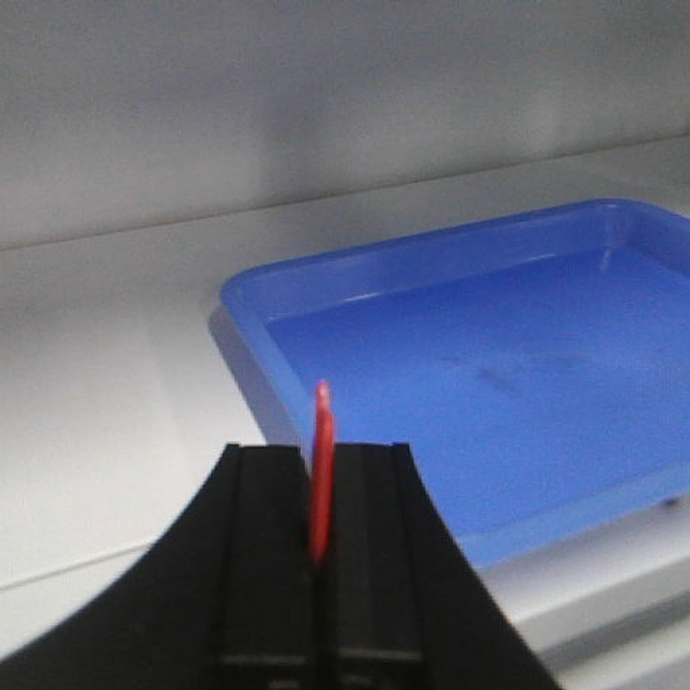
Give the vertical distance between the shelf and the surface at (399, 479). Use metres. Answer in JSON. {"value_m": 0.16}
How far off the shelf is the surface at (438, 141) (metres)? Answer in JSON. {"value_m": 0.03}
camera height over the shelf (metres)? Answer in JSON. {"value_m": 0.23}
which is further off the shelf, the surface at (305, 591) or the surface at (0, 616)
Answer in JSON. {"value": "surface at (305, 591)"}
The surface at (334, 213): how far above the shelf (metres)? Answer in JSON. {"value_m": 0.00}
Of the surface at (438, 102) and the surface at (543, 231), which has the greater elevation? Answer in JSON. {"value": "surface at (438, 102)"}
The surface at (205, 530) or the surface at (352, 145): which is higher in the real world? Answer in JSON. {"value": "surface at (205, 530)"}
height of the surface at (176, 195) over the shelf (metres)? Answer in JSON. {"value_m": 0.02}
